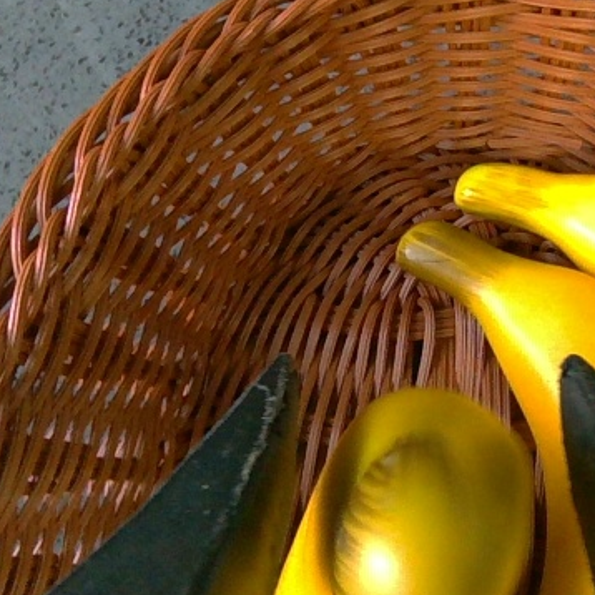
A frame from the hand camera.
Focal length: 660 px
In this image, how far are the gripper's fingertips from the banana near x=416, y=509? Roughly is fine.
19 millimetres
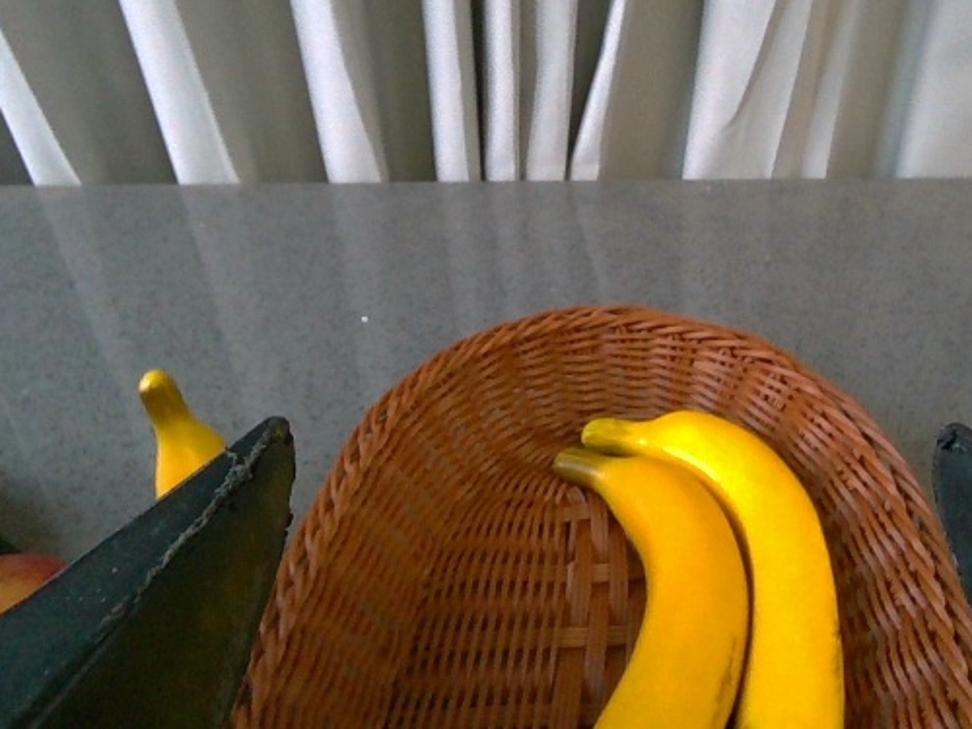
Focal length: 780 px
In this image, how far are the gripper's fingertips from the wicker basket near x=570, y=327?
(a) 648 millimetres (b) 297 millimetres (c) 1414 millimetres
(b)
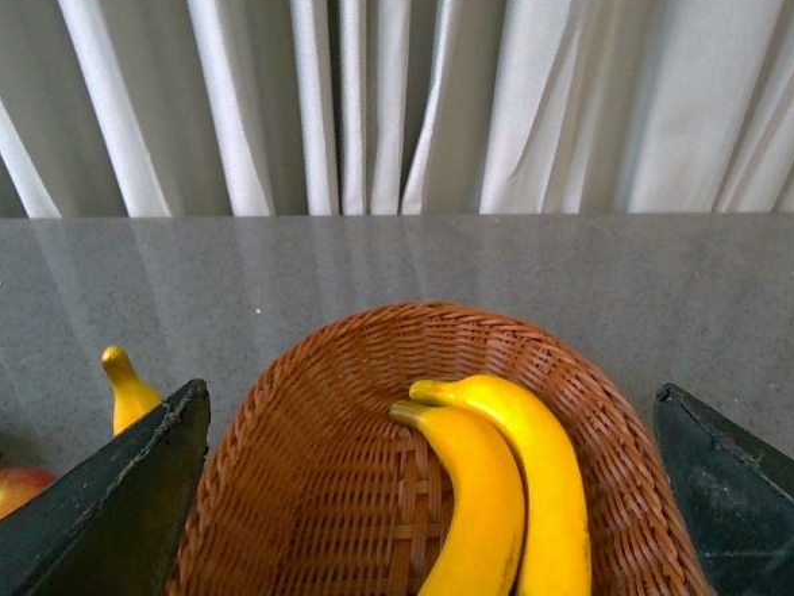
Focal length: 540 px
In this image, how far are the gripper's fingertips from the basket near x=307, y=488?
(a) 187 millimetres (b) 268 millimetres
(b)
